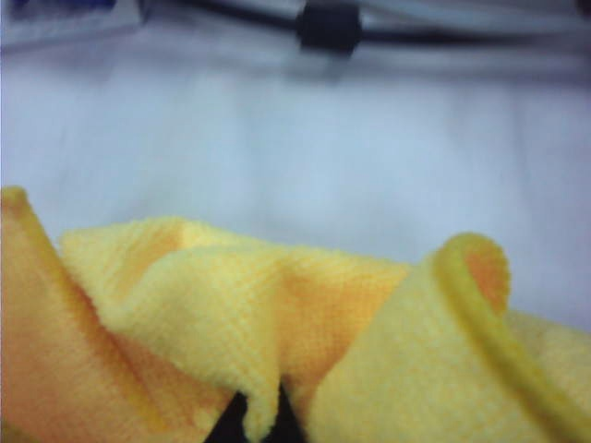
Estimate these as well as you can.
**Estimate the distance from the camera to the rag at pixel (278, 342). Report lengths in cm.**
9.8cm

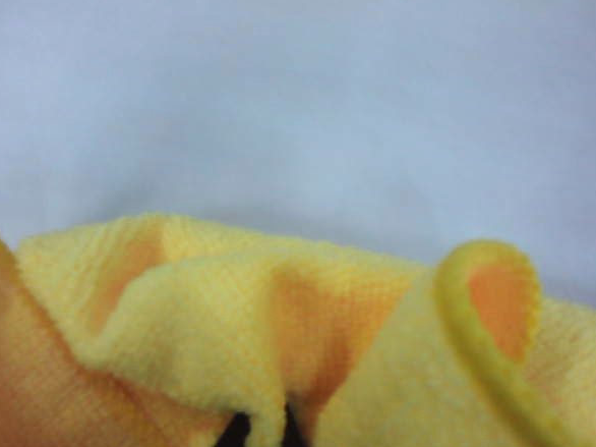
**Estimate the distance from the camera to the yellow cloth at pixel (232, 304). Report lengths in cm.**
9.4cm

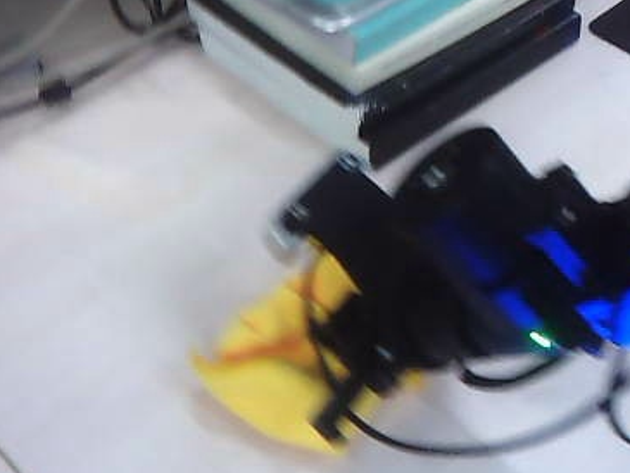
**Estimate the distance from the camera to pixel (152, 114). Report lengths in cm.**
66.5cm

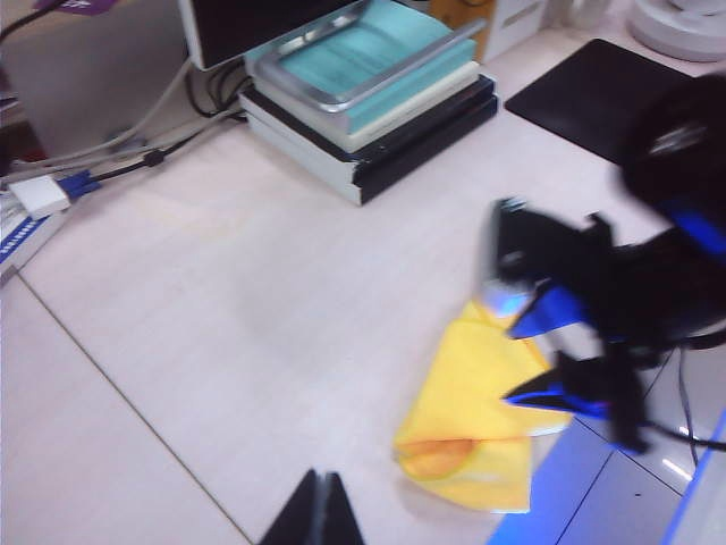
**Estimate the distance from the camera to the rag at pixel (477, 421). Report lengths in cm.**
42.1cm

